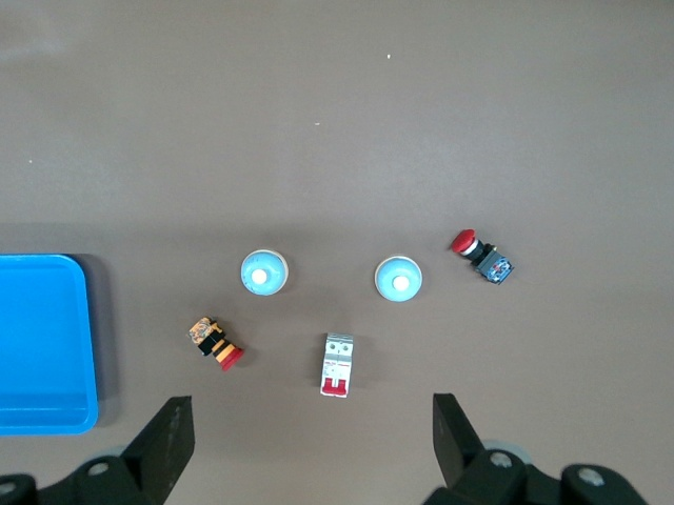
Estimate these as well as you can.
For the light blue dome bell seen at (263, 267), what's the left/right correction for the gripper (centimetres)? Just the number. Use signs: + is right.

-8.5

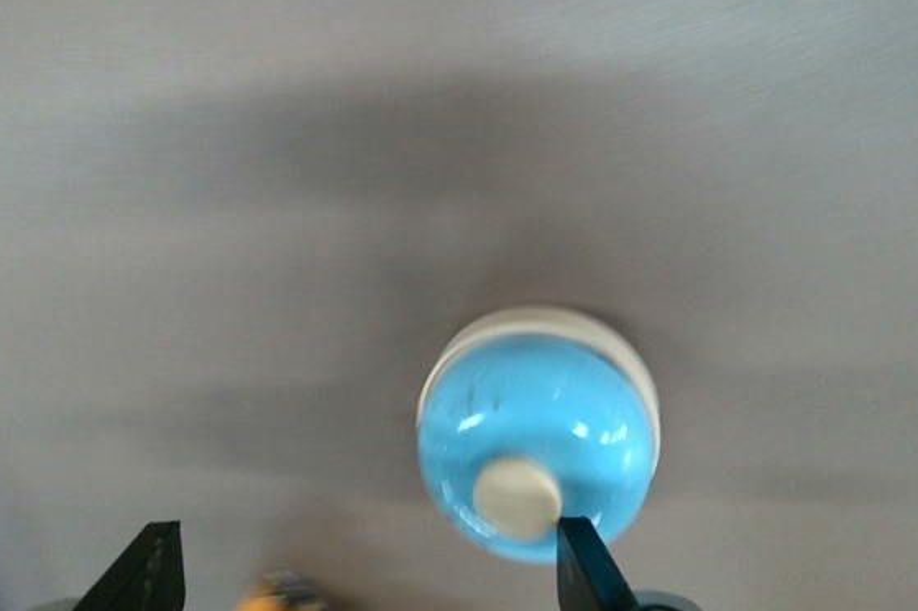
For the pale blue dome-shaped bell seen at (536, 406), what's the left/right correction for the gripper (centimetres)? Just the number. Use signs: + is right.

3.9

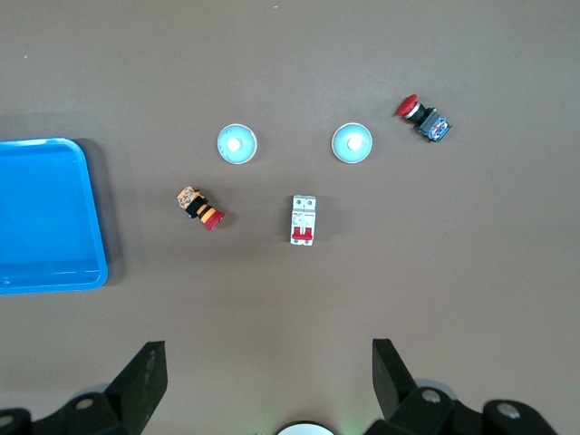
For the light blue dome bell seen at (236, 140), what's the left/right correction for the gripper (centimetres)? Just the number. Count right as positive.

-7.0

